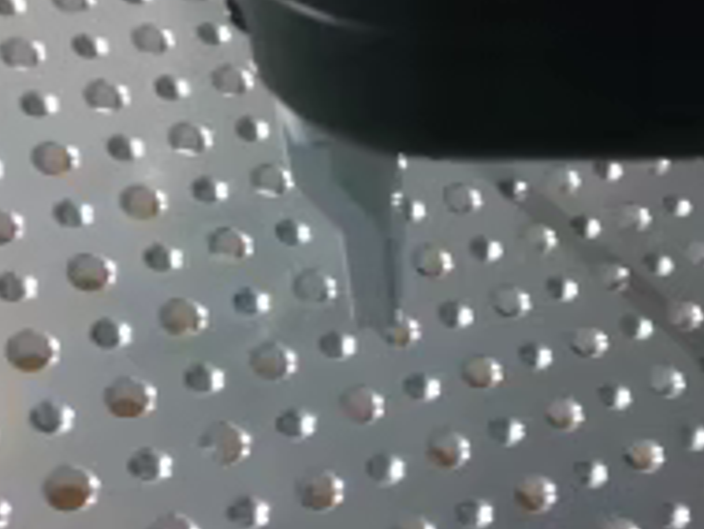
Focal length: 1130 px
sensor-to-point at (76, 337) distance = 8.9in.
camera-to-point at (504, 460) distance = 9.2in.
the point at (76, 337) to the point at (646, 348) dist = 4.9in.
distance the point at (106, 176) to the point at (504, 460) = 4.0in.
